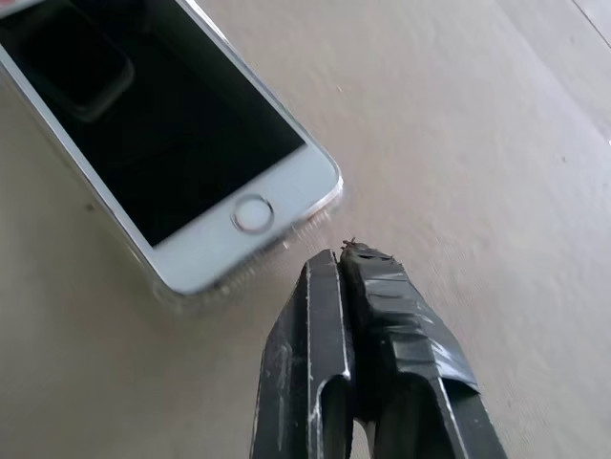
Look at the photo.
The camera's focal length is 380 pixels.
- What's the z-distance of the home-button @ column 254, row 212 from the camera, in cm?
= 10.6
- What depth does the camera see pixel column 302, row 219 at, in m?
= 0.111
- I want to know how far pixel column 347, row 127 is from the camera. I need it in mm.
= 132
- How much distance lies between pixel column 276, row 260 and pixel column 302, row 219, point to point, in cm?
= 1.4
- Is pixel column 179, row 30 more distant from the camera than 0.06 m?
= Yes.
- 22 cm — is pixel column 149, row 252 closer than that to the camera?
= Yes.
